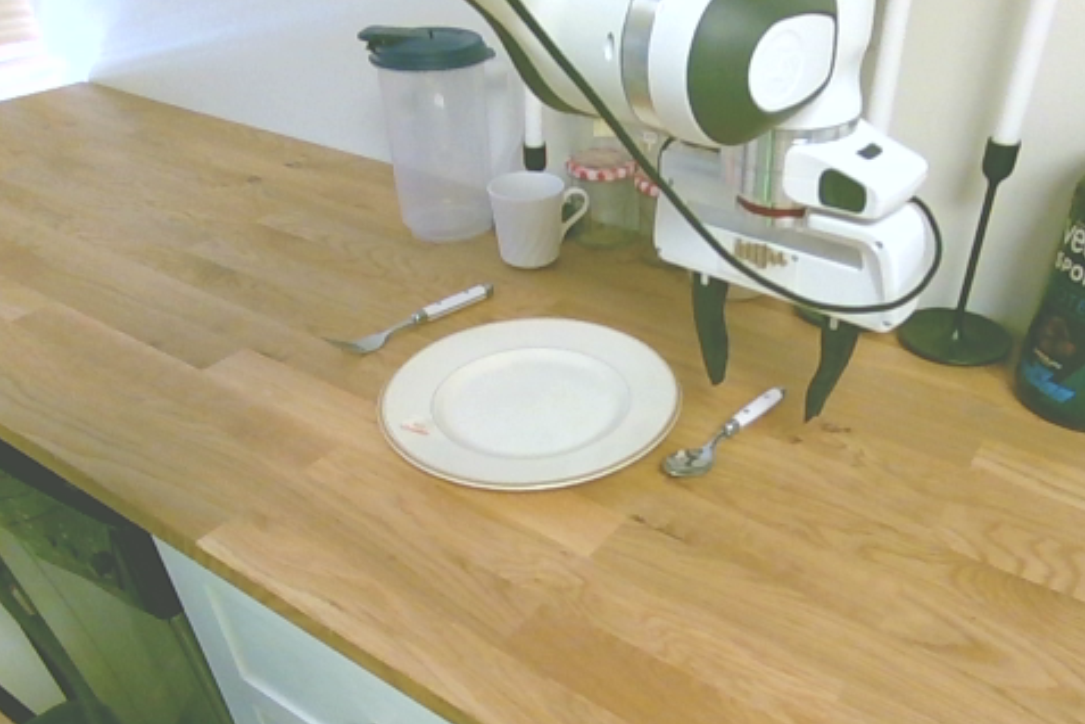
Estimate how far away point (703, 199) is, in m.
0.625
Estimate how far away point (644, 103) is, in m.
0.472
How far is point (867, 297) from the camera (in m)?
0.576
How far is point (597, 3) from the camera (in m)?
0.467
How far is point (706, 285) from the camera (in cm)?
66.9
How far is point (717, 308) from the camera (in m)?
0.674
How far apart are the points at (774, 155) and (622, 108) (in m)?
0.105
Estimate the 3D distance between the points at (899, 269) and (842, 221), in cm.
4.5
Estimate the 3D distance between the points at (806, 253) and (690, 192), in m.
0.096
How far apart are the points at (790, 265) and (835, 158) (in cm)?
8.6
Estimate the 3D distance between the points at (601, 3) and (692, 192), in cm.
17.8
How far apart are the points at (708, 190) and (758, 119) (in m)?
0.155
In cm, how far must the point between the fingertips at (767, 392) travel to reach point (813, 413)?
4.8
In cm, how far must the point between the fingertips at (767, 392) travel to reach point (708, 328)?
6.8
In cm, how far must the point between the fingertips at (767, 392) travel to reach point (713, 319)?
7.2
